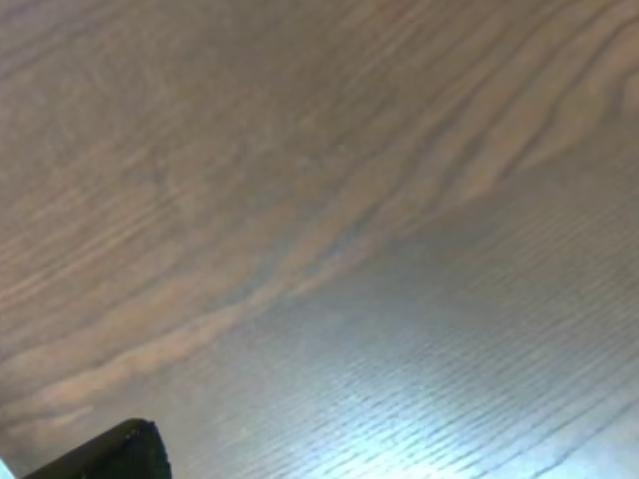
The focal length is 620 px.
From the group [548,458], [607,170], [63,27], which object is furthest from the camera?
[63,27]

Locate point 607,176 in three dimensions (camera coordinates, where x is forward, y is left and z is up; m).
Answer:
(0.329, -0.162, 0.036)

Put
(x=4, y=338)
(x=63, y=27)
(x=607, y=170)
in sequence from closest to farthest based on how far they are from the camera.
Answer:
1. (x=607, y=170)
2. (x=63, y=27)
3. (x=4, y=338)

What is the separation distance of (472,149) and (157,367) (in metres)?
0.229

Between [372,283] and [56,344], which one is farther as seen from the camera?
[56,344]

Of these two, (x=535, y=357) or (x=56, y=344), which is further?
(x=56, y=344)

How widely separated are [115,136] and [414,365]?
221 mm

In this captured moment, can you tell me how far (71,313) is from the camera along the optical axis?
403 millimetres

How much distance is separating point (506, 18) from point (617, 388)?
22.2cm

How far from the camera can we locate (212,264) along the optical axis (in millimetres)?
381

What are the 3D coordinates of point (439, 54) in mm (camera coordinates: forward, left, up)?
(342, -68, 104)

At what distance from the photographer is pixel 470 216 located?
1.139 feet

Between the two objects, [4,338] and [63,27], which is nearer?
[63,27]

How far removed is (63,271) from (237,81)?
0.512 feet

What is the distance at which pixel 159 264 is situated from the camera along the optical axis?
0.388m

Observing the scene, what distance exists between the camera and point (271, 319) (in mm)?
378

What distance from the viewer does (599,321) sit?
33.8cm

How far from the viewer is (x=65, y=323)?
404mm

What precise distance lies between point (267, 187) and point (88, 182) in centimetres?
10.7

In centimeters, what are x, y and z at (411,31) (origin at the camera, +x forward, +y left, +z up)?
(34.4, -5.2, 11.7)

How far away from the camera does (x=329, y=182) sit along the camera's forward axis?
14.26 inches

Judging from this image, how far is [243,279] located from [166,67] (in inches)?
5.11

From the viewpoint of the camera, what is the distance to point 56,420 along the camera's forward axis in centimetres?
41.2
